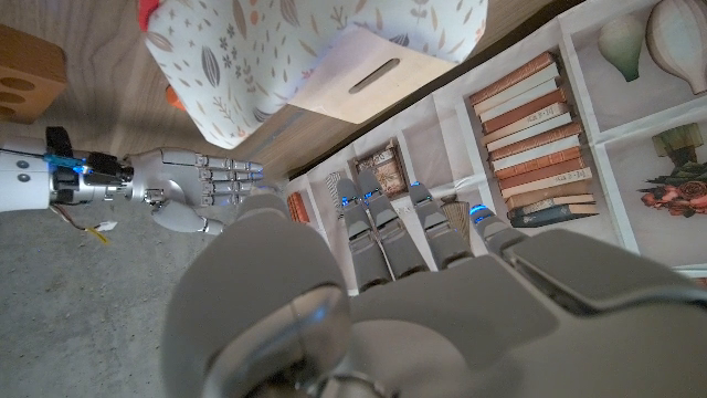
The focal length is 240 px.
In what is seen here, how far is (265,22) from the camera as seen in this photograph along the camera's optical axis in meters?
0.13

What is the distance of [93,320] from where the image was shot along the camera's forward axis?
0.57 m

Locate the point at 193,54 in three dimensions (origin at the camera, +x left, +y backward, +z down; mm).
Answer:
(102, -155, -91)

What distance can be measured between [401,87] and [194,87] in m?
0.20

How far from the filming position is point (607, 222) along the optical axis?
1.242 feet

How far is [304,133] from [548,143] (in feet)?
1.63

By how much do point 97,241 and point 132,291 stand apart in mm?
139

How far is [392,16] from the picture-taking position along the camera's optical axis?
0.11 meters

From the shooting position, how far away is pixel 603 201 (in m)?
0.38

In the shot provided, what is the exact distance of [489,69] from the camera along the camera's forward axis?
45.1 centimetres

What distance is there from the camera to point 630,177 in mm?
360

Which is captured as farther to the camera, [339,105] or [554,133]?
[554,133]

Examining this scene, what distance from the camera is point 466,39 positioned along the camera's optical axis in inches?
4.87

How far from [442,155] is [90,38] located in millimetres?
540

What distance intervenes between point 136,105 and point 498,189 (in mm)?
614

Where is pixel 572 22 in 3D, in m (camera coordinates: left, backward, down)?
(-0.326, -0.366, -0.259)

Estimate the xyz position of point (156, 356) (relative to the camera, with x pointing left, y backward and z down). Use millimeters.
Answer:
(516, -636, 347)

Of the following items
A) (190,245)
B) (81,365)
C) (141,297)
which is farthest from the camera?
(190,245)

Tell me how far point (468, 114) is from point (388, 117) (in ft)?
0.67

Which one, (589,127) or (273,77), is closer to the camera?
(273,77)

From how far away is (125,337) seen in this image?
0.60 m

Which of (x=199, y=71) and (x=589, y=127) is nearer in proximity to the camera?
(x=199, y=71)

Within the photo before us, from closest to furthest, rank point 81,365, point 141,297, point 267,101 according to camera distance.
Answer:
point 267,101, point 81,365, point 141,297
